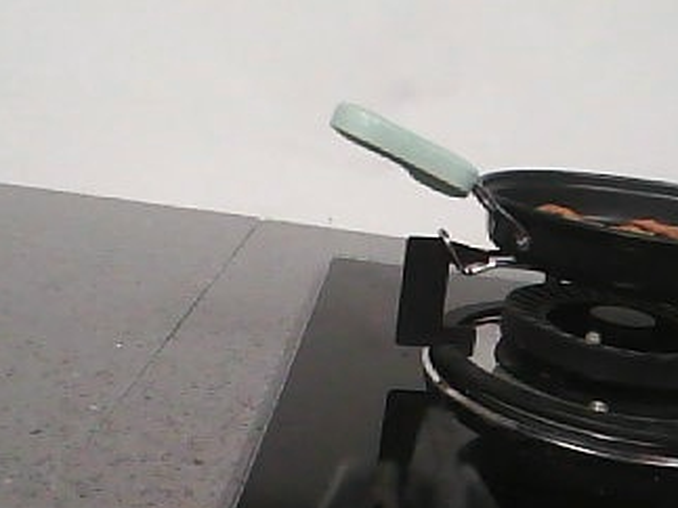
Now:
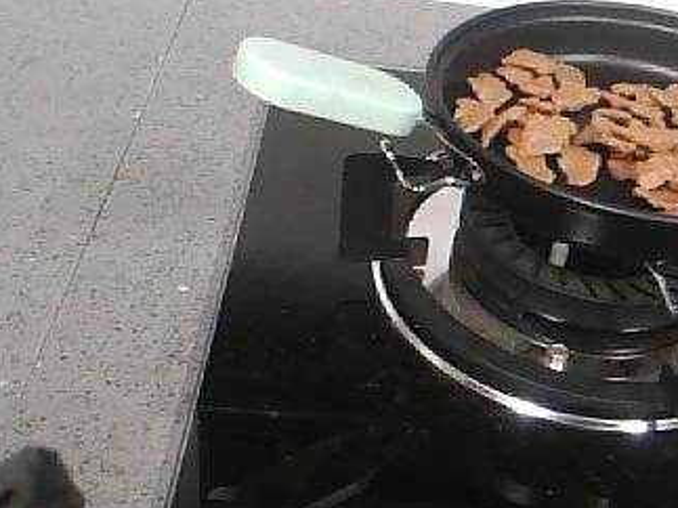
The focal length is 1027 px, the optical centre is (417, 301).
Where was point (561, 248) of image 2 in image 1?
[595, 334]
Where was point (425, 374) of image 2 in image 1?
[474, 428]
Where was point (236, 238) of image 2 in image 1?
[299, 347]
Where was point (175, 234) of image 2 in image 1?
[244, 341]
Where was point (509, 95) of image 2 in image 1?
hidden
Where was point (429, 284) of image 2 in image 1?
[476, 364]
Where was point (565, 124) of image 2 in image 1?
hidden
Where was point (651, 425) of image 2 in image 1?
out of view
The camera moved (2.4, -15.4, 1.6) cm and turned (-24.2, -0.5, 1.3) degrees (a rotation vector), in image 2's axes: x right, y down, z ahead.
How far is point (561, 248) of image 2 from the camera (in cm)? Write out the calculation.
In image 1: (595, 334)
Lens distortion: small
Without the rotation = (595, 334) rotated by (24.2, 0.5, -1.3) degrees = (615, -126)
Parallax in y = -126 − 248 = -374 px
Pixels from centre = -126 − 301 = -427 px
Depth = (focal length × move down − pixels from centre × move ahead) ÷ parallax = (1027 × (-15.4) − (-427) × 1.6) ÷ (-374) = (-15815.8 − (-683.2)) ÷ (-374) = -15132.6 ÷ (-374) = 40.5 cm
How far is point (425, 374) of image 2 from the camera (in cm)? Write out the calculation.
In image 1: (474, 428)
Lens distortion: small
Without the rotation = (474, 428) rotated by (24.2, 0.5, -1.3) degrees = (483, -17)
Parallax in y = -17 − 374 = -391 px
Pixels from centre = -17 − 301 = -318 px
Depth = (focal length × move down − pixels from centre × move ahead) ÷ parallax = (1027 × (-15.4) − (-318) × 1.6) ÷ (-391) = (-15815.8 − (-508.8)) ÷ (-391) = -15307 ÷ (-391) = 39.1 cm
